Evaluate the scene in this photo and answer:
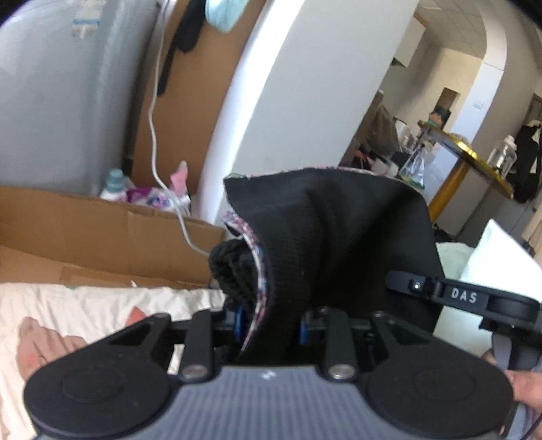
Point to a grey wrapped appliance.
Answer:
[68, 85]

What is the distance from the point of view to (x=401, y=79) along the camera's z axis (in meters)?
2.35

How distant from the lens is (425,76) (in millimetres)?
2160

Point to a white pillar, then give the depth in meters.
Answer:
[288, 102], 0.429 meters

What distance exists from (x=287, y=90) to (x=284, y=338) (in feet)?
1.44

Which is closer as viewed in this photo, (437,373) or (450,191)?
(437,373)

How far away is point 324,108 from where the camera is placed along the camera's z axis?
17.72 inches

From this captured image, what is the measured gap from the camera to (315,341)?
98 millimetres

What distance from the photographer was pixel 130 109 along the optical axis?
22.79 inches

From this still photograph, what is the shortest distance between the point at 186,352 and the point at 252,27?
0.77 metres

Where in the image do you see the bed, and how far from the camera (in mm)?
(102, 301), 489 mm

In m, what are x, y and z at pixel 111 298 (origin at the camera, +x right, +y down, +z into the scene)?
(-0.385, 0.157, 0.509)

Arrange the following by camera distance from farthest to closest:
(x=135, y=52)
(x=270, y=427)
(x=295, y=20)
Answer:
(x=135, y=52), (x=295, y=20), (x=270, y=427)

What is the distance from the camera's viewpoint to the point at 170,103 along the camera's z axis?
0.61 metres

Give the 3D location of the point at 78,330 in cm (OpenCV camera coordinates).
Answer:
(-42.4, 21.5, 40.5)

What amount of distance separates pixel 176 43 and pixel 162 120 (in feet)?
0.79

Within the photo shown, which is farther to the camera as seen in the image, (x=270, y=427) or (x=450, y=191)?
(x=450, y=191)

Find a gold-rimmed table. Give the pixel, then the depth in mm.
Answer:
(474,159), 598 mm

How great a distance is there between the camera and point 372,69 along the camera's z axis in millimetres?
397

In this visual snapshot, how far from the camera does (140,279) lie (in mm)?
607

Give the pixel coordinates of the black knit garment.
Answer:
(332, 237)

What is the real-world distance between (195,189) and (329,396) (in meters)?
0.85
